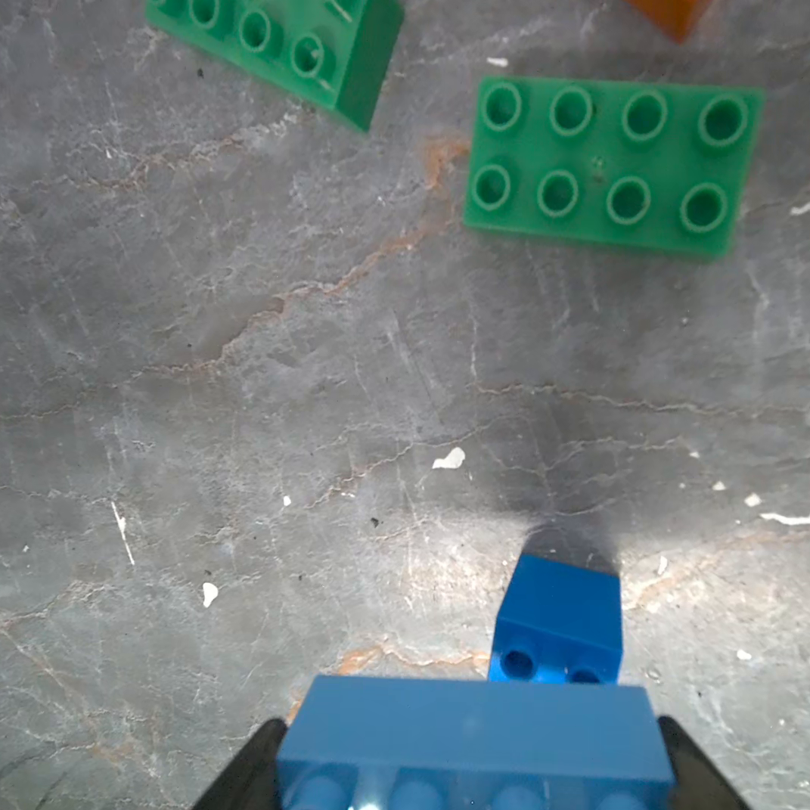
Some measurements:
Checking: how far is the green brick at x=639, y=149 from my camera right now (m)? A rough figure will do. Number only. 0.11
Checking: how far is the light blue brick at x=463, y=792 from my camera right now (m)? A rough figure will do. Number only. 0.08
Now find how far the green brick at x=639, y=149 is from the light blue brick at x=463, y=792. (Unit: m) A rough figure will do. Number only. 0.12
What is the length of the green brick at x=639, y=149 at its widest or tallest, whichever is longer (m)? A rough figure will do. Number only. 0.06
